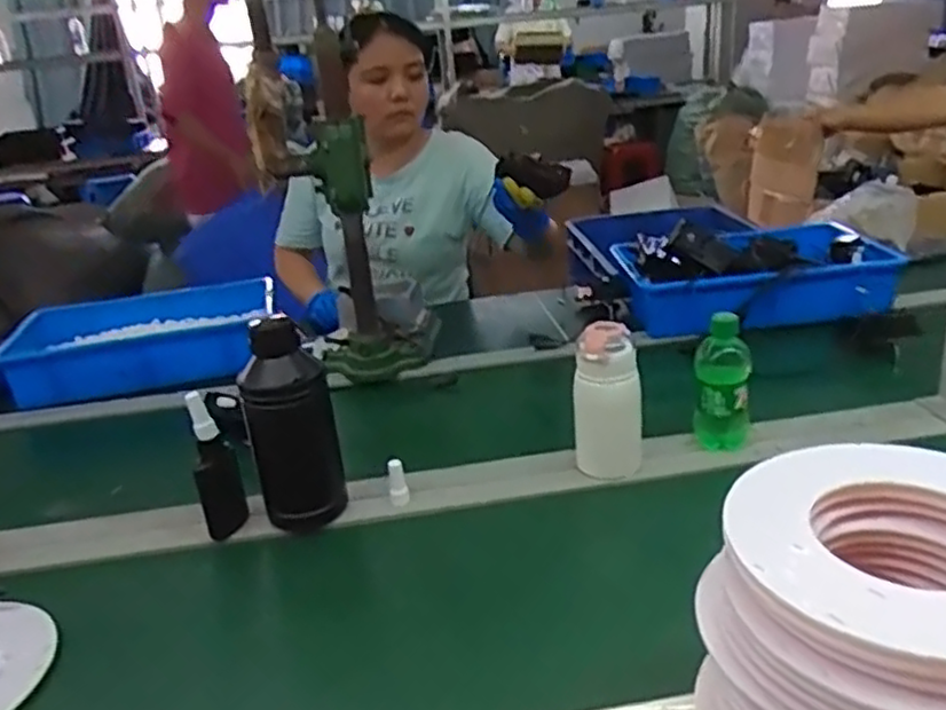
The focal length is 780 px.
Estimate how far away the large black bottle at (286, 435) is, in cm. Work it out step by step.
Endpoints: (267, 316), (315, 527)
Real size ≈ 22.4 cm
Size in pixels = √((315 − 267)² + (527 − 316)²) = 216 px
Distance = focal length × real size ÷ size in pixels = 780 × 22.4 ÷ 216 = 80.9 cm
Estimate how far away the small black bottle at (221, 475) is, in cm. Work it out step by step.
Endpoints: (194, 390), (228, 538)
Real size ≈ 15.4 cm
Size in pixels = √((228 − 194)² + (538 − 390)²) = 152 px
Distance = focal length × real size ÷ size in pixels = 780 × 15.4 ÷ 152 = 79.0 cm
